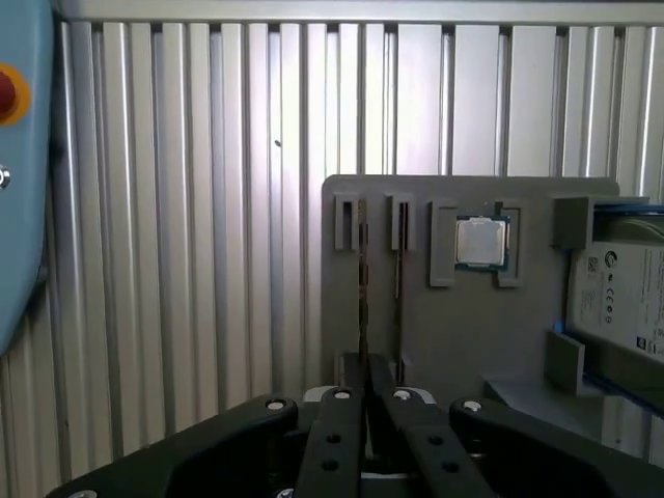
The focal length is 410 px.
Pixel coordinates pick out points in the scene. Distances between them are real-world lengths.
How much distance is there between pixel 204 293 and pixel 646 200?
0.924ft

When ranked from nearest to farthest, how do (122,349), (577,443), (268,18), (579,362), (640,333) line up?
(577,443)
(640,333)
(579,362)
(268,18)
(122,349)

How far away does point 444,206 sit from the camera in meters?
0.267

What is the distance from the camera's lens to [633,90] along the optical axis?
0.277 metres

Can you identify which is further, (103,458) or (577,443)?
(103,458)

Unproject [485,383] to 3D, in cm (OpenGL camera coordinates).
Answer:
(10.7, -9.1, -28.6)

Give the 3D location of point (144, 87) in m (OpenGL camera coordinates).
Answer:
(-0.127, 0.113, -0.276)

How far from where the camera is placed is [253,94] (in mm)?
277

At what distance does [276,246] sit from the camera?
286 millimetres

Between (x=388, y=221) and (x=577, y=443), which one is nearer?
(x=577, y=443)

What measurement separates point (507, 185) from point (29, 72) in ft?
1.008

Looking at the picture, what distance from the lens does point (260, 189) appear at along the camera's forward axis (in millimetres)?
283

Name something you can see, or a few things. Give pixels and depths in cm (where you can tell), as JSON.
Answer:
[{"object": "ribbed metal tabletop", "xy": [209, 208], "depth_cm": 28.4}, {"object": "ram", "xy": [362, 296]}, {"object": "grey fixture", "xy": [467, 332], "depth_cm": 28.3}, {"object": "small square silver chip", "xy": [482, 242], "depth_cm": 27.0}, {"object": "white-labelled hard drive", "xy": [621, 296], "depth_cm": 22.7}]

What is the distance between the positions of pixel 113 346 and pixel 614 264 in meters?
0.330

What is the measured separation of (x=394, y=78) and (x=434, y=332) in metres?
0.175

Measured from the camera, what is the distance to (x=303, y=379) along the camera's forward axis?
0.296m

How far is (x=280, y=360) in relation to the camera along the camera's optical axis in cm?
29.4

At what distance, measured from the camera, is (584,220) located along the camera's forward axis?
0.798ft
